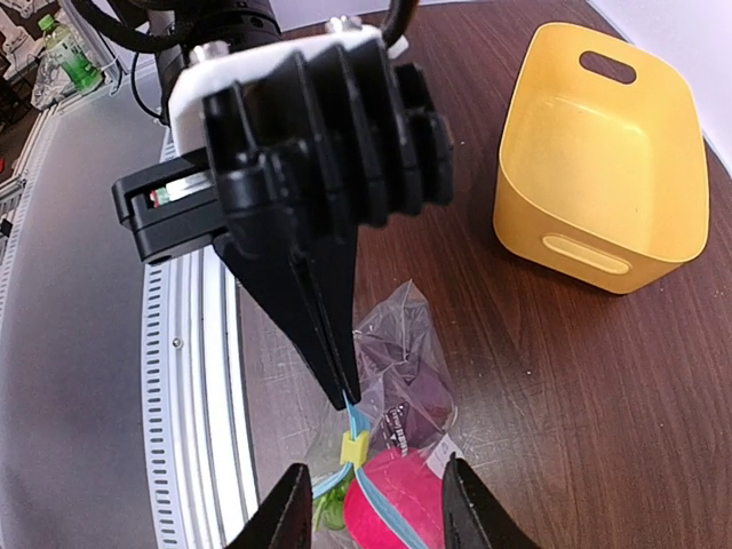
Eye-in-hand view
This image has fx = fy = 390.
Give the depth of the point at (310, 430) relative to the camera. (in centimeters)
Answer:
33.9
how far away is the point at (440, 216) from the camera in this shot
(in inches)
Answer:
16.3
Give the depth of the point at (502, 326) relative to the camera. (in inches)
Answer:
14.1
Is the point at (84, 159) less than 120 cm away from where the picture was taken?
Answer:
yes
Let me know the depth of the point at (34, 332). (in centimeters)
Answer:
41.4
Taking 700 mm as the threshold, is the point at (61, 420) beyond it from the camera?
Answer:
no
